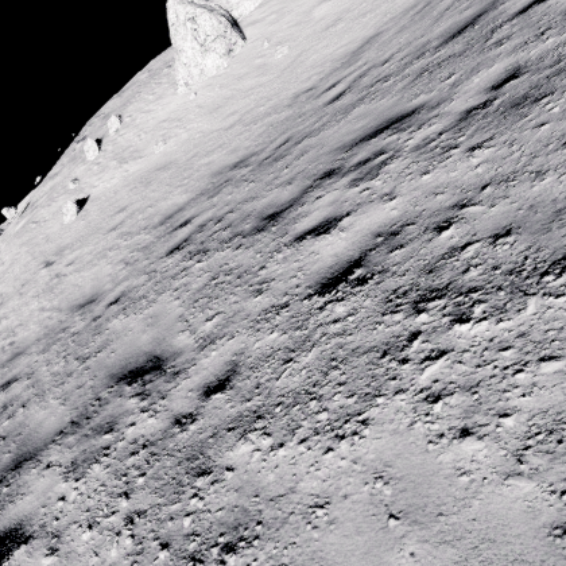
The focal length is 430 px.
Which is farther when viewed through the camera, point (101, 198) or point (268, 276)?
point (101, 198)

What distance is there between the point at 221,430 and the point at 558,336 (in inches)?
83.1

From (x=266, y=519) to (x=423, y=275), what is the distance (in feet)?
6.26

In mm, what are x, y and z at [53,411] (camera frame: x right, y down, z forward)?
(-2799, 1562, 4865)

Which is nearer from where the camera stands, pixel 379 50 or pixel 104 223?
pixel 379 50

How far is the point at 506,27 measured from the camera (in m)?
5.99

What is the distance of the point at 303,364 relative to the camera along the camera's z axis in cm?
307

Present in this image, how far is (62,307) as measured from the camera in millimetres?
8347

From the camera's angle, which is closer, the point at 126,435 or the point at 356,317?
the point at 356,317

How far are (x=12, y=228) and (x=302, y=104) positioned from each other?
15.4 metres

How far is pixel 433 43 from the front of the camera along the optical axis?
7.34 metres

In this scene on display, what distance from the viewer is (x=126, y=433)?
3665 mm

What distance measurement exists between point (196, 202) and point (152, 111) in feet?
29.5

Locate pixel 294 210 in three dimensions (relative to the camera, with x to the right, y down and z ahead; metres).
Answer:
(0.11, -0.83, 5.40)

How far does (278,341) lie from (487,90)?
3453 mm

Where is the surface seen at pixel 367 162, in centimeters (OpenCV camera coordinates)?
(93, -133, 525)

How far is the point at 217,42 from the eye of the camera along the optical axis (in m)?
15.2

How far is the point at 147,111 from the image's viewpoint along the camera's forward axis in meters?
16.3

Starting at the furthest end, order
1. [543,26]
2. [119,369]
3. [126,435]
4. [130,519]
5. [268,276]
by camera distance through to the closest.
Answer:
[543,26] > [119,369] > [268,276] > [126,435] > [130,519]

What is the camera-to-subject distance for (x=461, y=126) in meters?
4.59

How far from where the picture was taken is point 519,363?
2.12 m

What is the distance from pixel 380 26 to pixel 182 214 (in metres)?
6.49

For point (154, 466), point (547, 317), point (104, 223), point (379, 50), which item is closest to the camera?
point (547, 317)
